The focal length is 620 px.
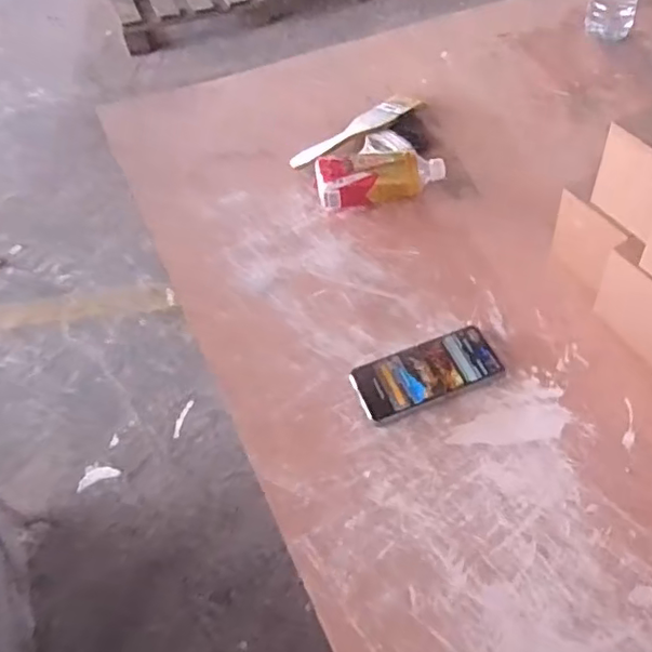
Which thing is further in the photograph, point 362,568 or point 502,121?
point 502,121

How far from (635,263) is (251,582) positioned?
39.12 inches

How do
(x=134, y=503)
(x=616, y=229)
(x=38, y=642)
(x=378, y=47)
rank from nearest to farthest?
(x=616, y=229), (x=378, y=47), (x=38, y=642), (x=134, y=503)

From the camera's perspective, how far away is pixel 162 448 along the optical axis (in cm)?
151.8

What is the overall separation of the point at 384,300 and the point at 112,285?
1213mm

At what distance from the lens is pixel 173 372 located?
64.13 inches

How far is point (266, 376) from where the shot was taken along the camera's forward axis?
731 millimetres

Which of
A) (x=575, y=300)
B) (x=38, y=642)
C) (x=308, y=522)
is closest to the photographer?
(x=308, y=522)

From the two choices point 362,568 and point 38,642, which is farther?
point 38,642

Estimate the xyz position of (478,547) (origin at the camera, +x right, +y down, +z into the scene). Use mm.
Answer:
(146, 210, 582)

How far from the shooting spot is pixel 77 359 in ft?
5.591

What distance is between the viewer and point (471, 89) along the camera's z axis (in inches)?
41.38

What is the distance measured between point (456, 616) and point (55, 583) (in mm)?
1070

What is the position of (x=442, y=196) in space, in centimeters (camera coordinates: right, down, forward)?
(17.3, -19.3, 88.7)

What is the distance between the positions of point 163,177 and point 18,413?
0.920m

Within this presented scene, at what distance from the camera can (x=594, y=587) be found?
543 mm

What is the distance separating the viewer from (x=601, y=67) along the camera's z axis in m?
1.060

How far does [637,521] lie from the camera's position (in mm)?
574

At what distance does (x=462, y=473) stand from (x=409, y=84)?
0.723 m

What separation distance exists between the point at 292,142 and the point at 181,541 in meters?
0.864

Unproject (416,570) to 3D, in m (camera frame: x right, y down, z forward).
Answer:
(0.086, 0.225, 0.577)

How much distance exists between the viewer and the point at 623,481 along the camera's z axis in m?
0.601

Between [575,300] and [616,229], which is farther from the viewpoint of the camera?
[575,300]
